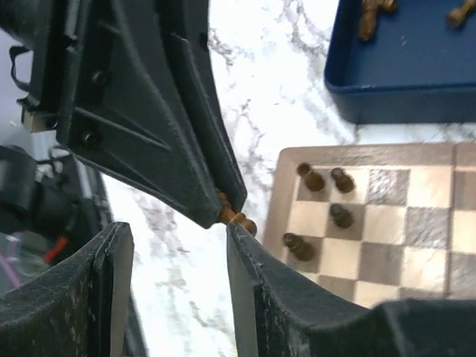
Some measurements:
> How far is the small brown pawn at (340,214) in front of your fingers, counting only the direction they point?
9.9 centimetres
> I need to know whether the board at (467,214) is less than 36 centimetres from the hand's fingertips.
yes
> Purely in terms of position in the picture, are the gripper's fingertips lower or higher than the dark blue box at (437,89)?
lower
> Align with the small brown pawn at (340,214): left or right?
right
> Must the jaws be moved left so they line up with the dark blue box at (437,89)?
no
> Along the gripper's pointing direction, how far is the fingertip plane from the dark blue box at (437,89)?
16.4 centimetres
